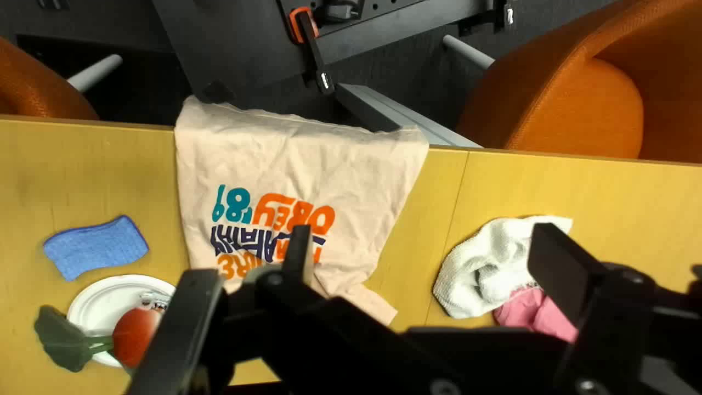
does pixel (540, 191) exceed 20 inches in distance from the camera
(yes/no) Yes.
does pixel (383, 78) exceed 90 inches in distance from the camera
(yes/no) No.
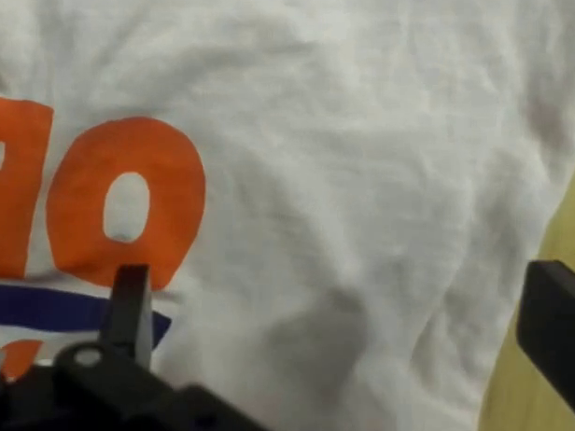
does pixel (511, 284) exceed 3.8 inches in distance from the camera
(yes/no) Yes.
does pixel (233, 168) exceed 14 inches in distance from the camera
(yes/no) No.
